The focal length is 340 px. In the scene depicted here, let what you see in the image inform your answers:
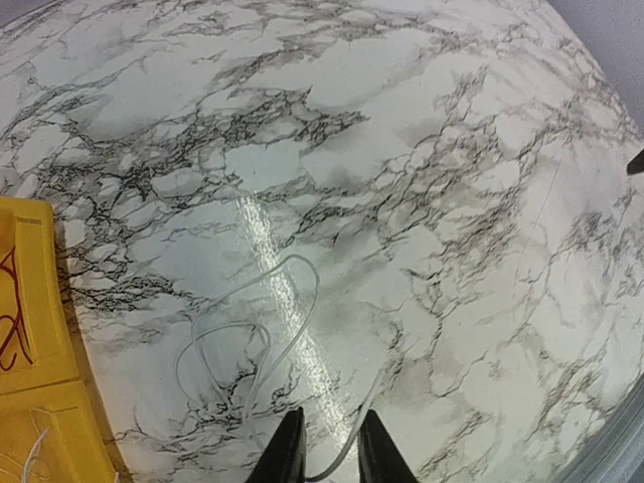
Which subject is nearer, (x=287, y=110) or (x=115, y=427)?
(x=115, y=427)

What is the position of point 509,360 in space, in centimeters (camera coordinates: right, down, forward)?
(15.1, 9.4, 24.6)

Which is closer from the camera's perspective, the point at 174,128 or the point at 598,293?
the point at 174,128

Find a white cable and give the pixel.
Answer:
(307, 264)

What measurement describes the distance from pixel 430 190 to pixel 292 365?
0.571 ft

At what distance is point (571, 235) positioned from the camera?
296mm

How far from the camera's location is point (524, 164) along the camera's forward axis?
0.997 feet

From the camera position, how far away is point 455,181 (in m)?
0.277

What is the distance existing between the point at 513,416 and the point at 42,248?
0.375m

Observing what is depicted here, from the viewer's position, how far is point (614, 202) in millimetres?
332

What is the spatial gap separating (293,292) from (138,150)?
164 mm

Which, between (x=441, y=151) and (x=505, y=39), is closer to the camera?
(x=441, y=151)

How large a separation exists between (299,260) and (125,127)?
0.593 ft

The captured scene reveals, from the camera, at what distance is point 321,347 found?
221 millimetres

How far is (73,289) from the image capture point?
195 mm

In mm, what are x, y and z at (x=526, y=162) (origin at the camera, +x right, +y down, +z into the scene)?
(207, -89, 306)

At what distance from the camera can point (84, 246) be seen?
0.668ft

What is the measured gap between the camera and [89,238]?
206 mm
